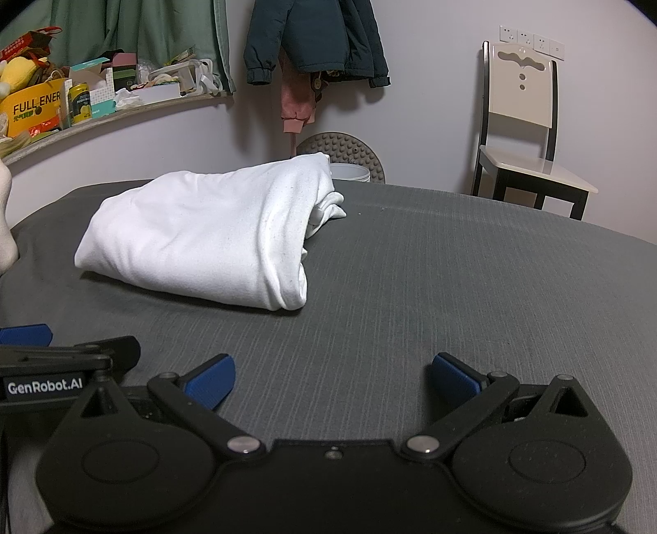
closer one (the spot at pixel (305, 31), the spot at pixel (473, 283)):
The spot at pixel (473, 283)
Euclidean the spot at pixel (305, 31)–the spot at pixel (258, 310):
1017 mm
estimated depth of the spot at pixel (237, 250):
157 mm
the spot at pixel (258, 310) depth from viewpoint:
171 mm
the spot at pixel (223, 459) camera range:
55 mm
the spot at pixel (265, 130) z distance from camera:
1306 mm
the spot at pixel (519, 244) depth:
238 mm
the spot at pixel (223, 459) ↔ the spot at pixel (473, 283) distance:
184 mm
